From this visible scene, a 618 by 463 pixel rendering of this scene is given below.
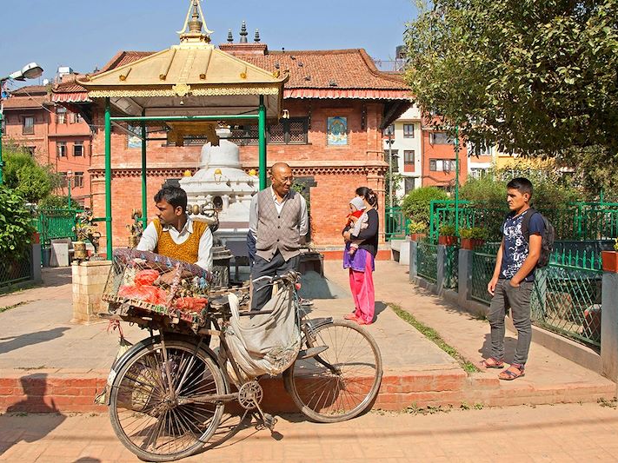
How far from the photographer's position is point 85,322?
7.70 m

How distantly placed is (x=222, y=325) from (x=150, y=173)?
22.0m

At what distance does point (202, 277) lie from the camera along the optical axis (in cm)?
414

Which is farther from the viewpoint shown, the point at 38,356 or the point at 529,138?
the point at 529,138

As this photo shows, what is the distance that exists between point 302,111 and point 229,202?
1396 centimetres

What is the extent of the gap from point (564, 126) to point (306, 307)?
500cm

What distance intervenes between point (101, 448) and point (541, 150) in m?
8.33

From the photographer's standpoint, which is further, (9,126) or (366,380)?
(9,126)

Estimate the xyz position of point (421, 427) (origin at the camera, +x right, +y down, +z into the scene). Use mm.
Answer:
(903, 1581, 4694)

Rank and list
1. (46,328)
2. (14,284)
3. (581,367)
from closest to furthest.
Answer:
(581,367), (46,328), (14,284)

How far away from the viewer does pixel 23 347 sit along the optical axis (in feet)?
20.8

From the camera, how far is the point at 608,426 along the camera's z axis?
15.3 feet

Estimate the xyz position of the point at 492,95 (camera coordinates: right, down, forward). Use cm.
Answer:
(236, -174, 750)

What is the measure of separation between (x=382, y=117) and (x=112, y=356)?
2205 cm

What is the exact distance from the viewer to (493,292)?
5723 mm

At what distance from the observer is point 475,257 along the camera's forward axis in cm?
885

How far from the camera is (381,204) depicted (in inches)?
975

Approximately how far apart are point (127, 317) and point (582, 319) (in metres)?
4.62

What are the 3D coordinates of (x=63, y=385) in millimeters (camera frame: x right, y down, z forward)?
(-2090, 1312, 4951)

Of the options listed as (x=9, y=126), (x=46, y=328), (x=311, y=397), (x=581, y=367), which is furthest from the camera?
(x=9, y=126)

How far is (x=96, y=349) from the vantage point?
6110mm

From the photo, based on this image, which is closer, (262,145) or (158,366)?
(158,366)

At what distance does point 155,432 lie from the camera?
4192mm
